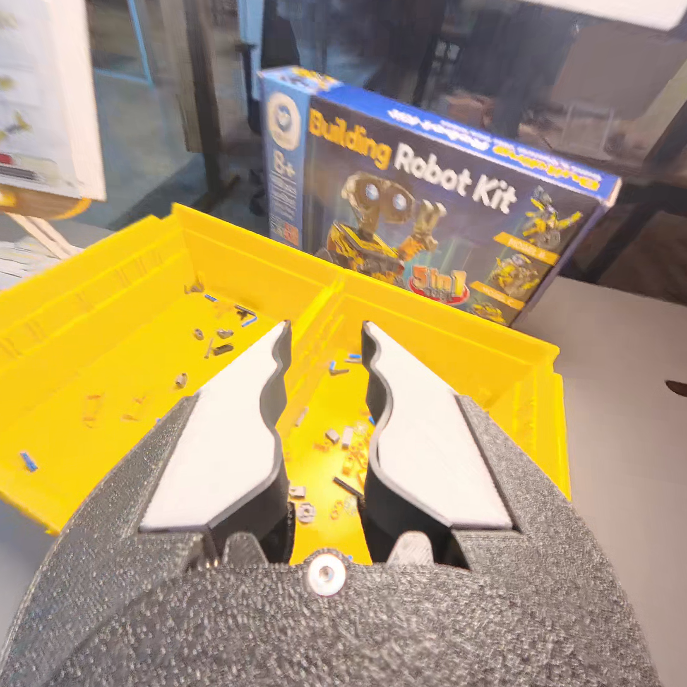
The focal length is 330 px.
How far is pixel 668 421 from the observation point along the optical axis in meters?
0.332

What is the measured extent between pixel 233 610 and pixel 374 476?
35mm

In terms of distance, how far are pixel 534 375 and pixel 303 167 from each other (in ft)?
1.009

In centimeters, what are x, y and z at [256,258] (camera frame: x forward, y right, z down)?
(37.3, -9.8, -9.4)

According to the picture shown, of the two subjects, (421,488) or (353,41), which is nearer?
(421,488)

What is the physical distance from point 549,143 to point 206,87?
1567mm

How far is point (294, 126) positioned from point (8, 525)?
41.4cm

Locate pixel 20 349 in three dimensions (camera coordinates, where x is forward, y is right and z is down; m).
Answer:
(0.269, -0.272, 0.006)

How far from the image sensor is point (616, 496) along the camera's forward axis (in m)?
0.281

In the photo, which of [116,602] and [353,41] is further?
[353,41]

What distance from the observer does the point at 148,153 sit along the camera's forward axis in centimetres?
224.0

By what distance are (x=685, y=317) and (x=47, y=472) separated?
0.726 metres

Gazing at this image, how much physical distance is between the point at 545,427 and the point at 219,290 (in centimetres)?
38.0

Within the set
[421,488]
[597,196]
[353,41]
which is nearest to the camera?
[421,488]

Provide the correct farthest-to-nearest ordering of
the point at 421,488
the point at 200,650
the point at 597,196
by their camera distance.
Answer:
the point at 597,196 → the point at 421,488 → the point at 200,650

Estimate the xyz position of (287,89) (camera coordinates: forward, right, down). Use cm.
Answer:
(31.8, -5.3, -23.4)

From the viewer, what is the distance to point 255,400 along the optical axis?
0.090 m

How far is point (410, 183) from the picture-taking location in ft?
0.974

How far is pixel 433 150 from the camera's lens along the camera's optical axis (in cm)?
27.3

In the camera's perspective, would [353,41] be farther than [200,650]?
Yes

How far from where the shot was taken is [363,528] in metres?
0.268

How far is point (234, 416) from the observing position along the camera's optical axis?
85mm

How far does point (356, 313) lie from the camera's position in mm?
364
